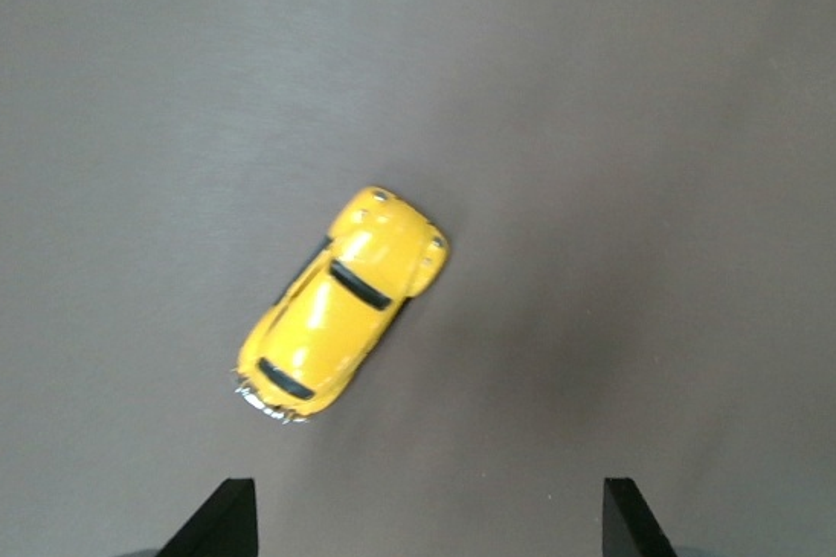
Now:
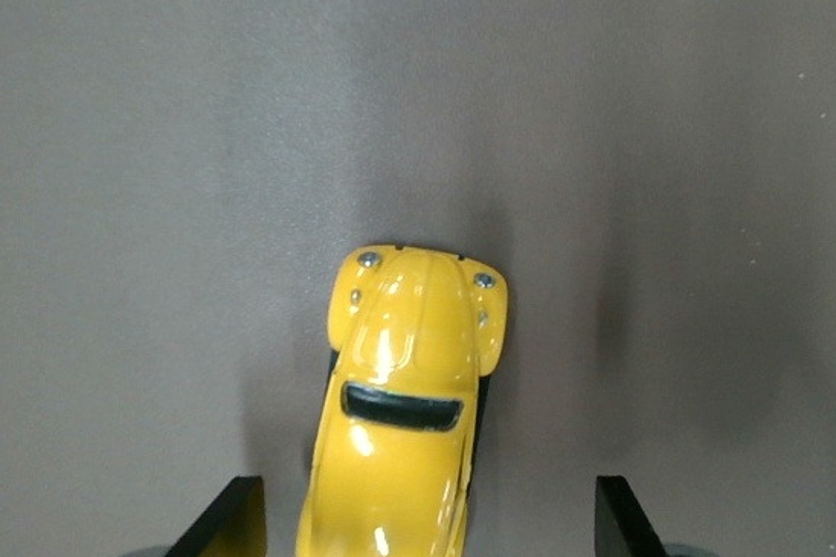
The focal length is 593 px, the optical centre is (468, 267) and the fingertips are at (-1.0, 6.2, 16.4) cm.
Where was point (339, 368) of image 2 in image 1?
[331, 248]
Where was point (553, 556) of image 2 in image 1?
[389, 424]
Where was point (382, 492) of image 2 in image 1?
[320, 328]
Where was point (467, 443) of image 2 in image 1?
[381, 328]
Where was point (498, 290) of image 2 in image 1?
[442, 252]
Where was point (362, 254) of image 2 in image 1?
[376, 190]
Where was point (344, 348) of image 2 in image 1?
[340, 238]
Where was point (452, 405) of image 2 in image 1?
[386, 299]
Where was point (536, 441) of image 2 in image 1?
[416, 352]
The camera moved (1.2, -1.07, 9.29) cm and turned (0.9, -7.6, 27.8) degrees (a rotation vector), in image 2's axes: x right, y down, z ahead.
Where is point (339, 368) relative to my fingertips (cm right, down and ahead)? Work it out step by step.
Same point in image 1: (331, 248)
Lens distortion: small
Corrected for the turn = (331, 248) rotated by (-0.9, 7.6, -27.8) degrees = (418, 304)
Parallax in x = 418 - 339 = 79 px
Pixels from centre = 418 - 468 = -50 px
Depth = (focal length × move right - pixels from centre × move ahead) / parallax = (593 × 1.2 - (-50) × 9.29) / 79 = (711.6 - (-464.5)) / 79 = 1176.1 / 79 = 14.9 cm
Right of the camera = (x - centre x) × depth / focal length = (339 - 468) × 14.9 / 593 = -3.2 cm
Down from the camera = (y - centre y) × depth / focal length = (368 - 267) × 14.9 / 593 = 2.5 cm
Offset = (right, down, depth) - fingertips = (-3.2, 2.5, 14.9) - (-1.0, 6.2, 16.4) = (-2.2, -3.7, -1.5) cm
Would closing now pinch that exact spot? no
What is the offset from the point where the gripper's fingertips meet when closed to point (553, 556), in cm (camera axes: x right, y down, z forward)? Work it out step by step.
Same point in image 1: (389, 424)
Lens distortion: small
Corrected for the turn = (389, 424) rotated by (-0.9, 7.6, -27.8) degrees = (550, 434)
Parallax in y = 434 - 556 = -122 px
Pixels from centre = 434 - 267 = 167 px
Depth = (focal length × move down - pixels from centre × move ahead) / parallax = (593 × (-1.07) - 167 × 9.29) / (-122) = (-634.51 - 1551.43) / (-122) = -2185.94 / (-122) = 17.9 cm
Right of the camera = (x - centre x) × depth / focal length = (553 - 468) × 17.9 / 593 = 2.6 cm
Down from the camera = (y - centre y) × depth / focal length = (556 - 267) × 17.9 / 593 = 8.7 cm
Offset = (right, down, depth) - fingertips = (2.6, 8.7, 17.9) - (-1.0, 6.2, 16.4) = (3.6, 2.5, 1.5) cm
Would closing now pinch that exact spot? no
